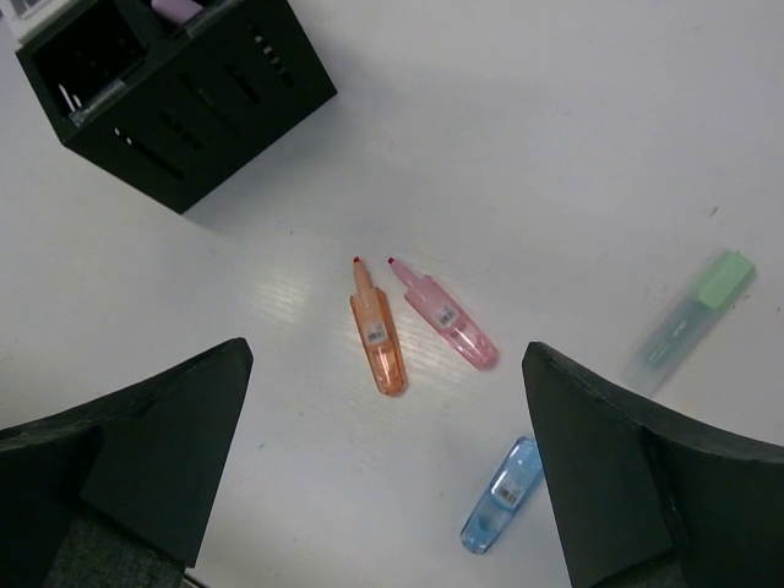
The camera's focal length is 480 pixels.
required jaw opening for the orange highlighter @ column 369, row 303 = 1 inch
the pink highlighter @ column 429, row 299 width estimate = 1 inch
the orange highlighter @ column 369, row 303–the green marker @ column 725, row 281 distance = 10 inches
